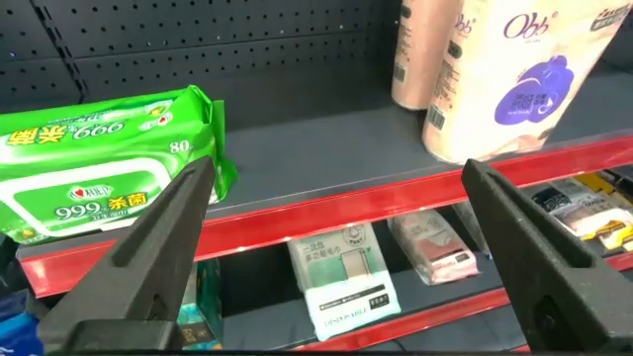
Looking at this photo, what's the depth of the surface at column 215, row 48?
49 centimeters
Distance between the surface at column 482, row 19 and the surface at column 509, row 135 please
13 centimeters
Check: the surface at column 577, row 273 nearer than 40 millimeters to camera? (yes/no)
no
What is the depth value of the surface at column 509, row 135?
34 centimeters
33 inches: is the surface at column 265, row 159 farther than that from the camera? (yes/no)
no
